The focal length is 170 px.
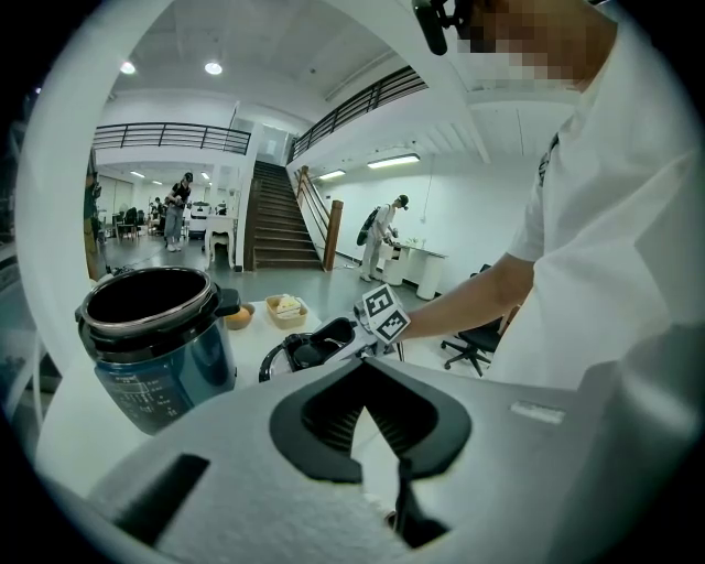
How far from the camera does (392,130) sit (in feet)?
6.945

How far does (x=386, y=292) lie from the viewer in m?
0.315

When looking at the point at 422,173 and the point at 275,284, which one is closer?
the point at 275,284

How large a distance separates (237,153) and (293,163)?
2.049m

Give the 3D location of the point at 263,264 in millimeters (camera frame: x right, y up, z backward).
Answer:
(-1493, 244, -2498)

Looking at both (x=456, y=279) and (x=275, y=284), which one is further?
(x=456, y=279)

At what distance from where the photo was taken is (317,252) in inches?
131.35

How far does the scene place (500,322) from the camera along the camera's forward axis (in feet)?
5.060

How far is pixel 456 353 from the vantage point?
5.727 feet

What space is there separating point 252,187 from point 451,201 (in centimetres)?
308.3

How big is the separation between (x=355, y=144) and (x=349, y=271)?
2592mm

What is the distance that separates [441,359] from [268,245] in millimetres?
3155

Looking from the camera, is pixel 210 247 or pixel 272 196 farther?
pixel 272 196

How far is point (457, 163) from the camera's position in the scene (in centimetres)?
226.3

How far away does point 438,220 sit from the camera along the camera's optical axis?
2.665 metres

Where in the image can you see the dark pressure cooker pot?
(154, 343)

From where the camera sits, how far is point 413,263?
9.972ft

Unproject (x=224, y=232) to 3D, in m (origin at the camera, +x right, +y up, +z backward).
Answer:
(-2.084, 0.745, -2.185)
